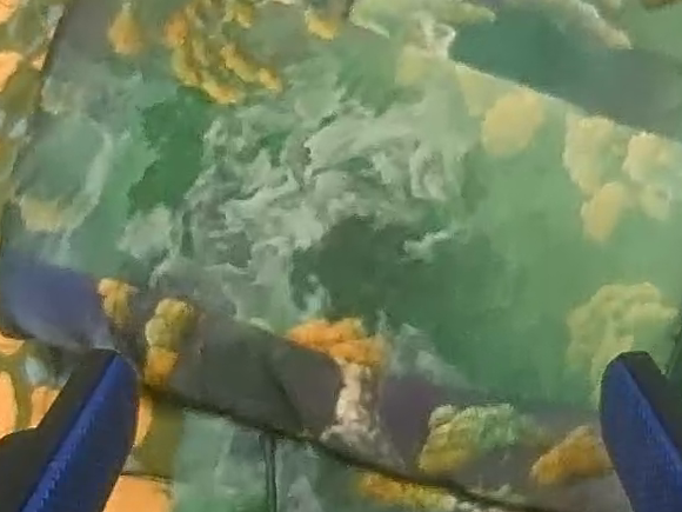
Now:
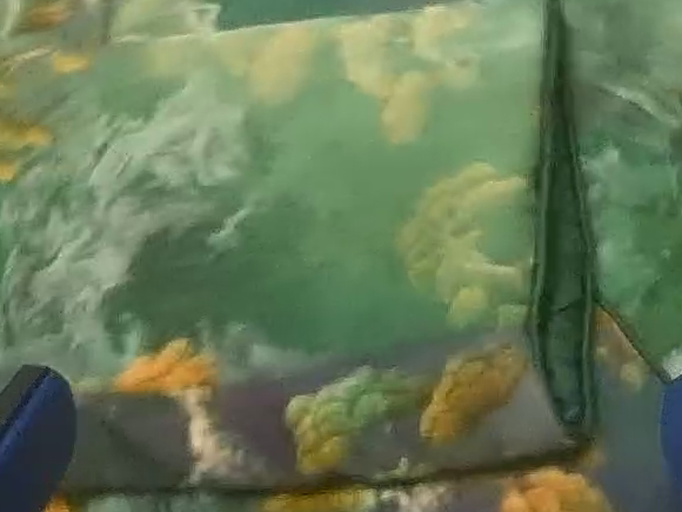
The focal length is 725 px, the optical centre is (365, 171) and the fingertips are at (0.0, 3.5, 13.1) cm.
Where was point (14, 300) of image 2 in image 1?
[199, 215]
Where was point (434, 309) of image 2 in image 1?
[582, 386]
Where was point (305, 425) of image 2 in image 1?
[441, 431]
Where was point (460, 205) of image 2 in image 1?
[626, 312]
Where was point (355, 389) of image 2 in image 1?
[494, 418]
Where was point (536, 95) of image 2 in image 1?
out of view
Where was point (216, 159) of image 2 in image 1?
[431, 178]
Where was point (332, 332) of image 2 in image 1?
[491, 368]
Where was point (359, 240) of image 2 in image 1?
[535, 303]
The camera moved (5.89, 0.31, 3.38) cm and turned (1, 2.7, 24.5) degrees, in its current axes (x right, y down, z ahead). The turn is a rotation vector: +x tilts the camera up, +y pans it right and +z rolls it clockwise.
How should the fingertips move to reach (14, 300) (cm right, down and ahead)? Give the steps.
In image 1: (199, 215)
Lens distortion: too large to triangulate
Depth ≈ 22.0 cm
Right of the camera ≈ -11.8 cm
Down from the camera ≈ 4.3 cm
Offset = (right, down, depth) - fingertips = (-11.8, 4.3, 22.0) - (0.0, 3.5, 13.1) = (-11.8, 0.8, 8.9) cm
Between the fingers? no
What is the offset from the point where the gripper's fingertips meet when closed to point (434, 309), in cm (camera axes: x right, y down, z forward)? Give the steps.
In image 1: (582, 386)
Lens distortion: too large to triangulate
Depth ≈ 18.4 cm
Right of the camera = (x - centre x) × depth / focal length = (434 - 365) × 18.4 / 725 = 1.8 cm
Down from the camera = (y - centre y) × depth / focal length = (309 - 171) × 18.4 / 725 = 3.5 cm
Offset = (right, down, depth) - fingertips = (1.8, 3.5, 18.4) - (0.0, 3.5, 13.1) = (1.8, 0.0, 5.3) cm
Between the fingers? no
